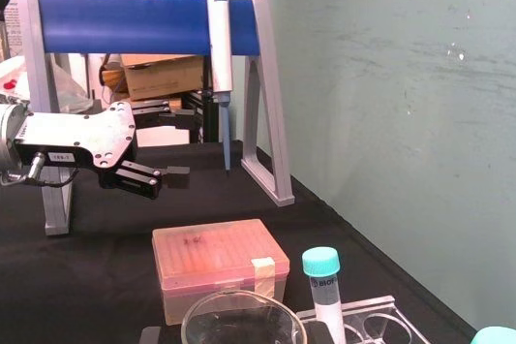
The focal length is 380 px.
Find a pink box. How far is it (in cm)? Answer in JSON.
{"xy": [204, 260], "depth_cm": 34.6}
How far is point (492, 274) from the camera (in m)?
0.597
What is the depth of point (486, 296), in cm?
61.1
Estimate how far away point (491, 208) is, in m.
0.584
